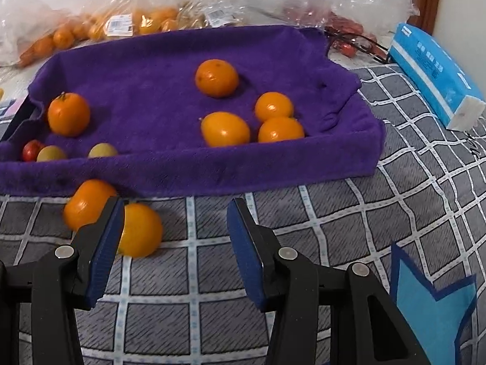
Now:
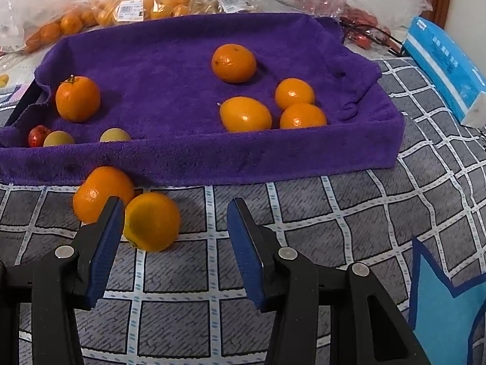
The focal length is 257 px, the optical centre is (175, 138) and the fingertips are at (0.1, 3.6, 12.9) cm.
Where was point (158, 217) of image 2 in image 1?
[142, 226]
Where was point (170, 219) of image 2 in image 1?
[154, 228]
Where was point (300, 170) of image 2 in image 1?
[278, 180]
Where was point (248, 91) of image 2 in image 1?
[230, 105]
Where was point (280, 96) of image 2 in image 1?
[260, 109]
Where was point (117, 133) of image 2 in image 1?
[105, 148]
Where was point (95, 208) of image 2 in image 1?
[85, 218]
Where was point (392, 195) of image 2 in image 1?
[370, 202]
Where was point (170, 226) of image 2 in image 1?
[153, 234]
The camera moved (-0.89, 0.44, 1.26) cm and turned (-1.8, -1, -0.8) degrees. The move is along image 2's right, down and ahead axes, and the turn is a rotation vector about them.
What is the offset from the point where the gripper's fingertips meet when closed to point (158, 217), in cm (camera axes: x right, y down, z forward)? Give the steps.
Same point in image 1: (142, 226)
Lens distortion: too large to triangulate
Depth ≈ 13.2 cm
Right of the camera = (x - centre x) × depth / focal length = (158 - 175) × 13.2 / 257 = -0.9 cm
Down from the camera = (y - centre y) × depth / focal length = (217 - 138) × 13.2 / 257 = 4.1 cm
From the fingertips = (right, down, depth) - fingertips = (-0.9, 4.1, 13.2) - (0.1, 3.6, 12.9) = (-1.0, 0.5, 0.3) cm
Is that point where the fingertips would close? yes
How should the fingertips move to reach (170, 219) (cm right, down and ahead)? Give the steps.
Same point in image 1: (154, 228)
Lens distortion: too large to triangulate
Depth ≈ 13.5 cm
Right of the camera ≈ -0.2 cm
Down from the camera ≈ 4.4 cm
From the fingertips = (right, down, depth) - fingertips = (-0.2, 4.4, 13.5) - (0.1, 3.6, 12.9) = (-0.3, 0.8, 0.6) cm
Is that point where the fingertips would close? yes
